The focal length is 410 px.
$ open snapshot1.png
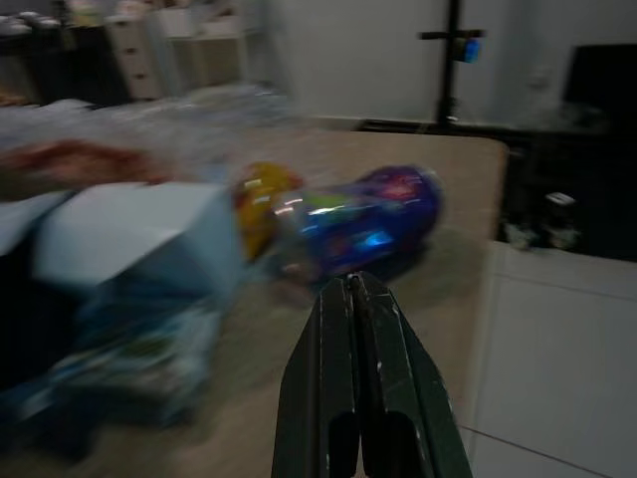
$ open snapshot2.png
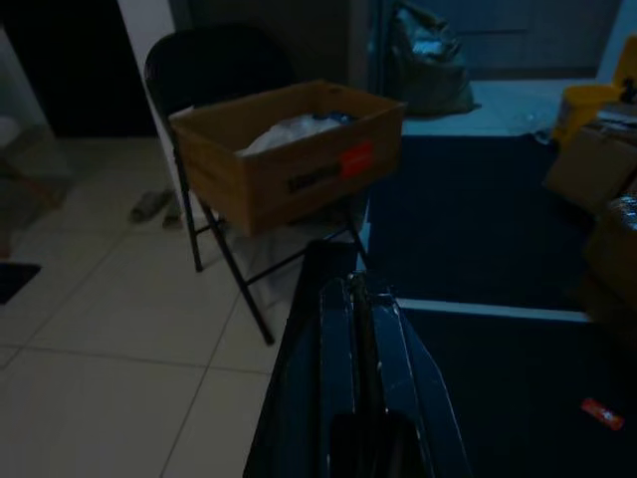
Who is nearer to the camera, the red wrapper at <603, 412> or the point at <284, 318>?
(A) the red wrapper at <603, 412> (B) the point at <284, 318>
(A) the red wrapper at <603, 412>

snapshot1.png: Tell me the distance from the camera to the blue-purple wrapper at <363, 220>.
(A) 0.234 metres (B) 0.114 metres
(A) 0.234 metres

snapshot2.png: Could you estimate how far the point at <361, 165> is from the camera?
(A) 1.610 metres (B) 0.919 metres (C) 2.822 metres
(B) 0.919 metres

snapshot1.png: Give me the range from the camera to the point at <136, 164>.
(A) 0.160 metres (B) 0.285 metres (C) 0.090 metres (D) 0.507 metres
(B) 0.285 metres

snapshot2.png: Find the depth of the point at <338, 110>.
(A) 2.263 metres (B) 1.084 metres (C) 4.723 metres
(B) 1.084 metres

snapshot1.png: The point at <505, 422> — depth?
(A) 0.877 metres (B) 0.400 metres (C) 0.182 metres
(A) 0.877 metres

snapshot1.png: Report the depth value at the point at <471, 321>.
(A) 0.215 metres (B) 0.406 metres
(A) 0.215 metres

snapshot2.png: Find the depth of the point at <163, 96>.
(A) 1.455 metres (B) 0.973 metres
(B) 0.973 metres

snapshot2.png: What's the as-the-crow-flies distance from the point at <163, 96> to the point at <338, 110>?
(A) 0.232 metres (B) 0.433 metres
(B) 0.433 metres

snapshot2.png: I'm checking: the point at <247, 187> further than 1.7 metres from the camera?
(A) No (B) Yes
(A) No

